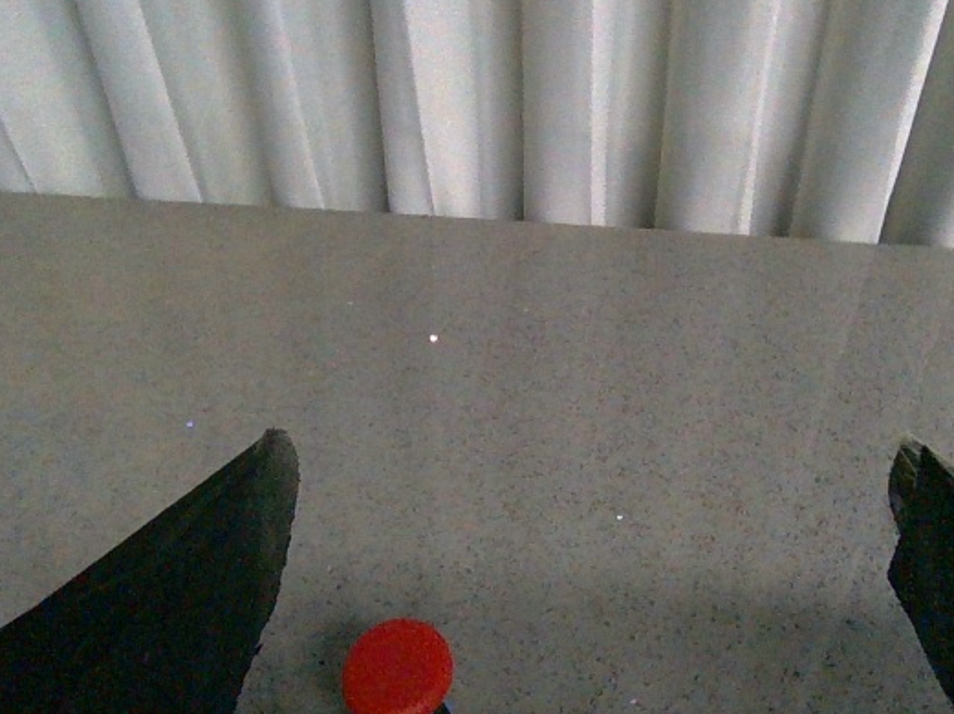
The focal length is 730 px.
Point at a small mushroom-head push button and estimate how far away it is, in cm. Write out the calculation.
Location: (398, 672)
Edge pixels: (341, 679), (452, 674)
Apparent span = √((452 − 341)² + (679 − 674)²) = 111 px
Real span ≈ 3.7 cm
Distance = focal length × real span / apparent span = 730 × 3.7 / 111 = 24.3 cm
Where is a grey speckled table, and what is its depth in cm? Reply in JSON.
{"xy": [667, 407], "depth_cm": 47.5}
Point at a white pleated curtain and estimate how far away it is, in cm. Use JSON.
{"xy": [522, 21], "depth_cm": 62.5}
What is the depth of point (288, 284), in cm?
61.5
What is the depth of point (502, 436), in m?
0.449
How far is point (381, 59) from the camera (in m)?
0.635
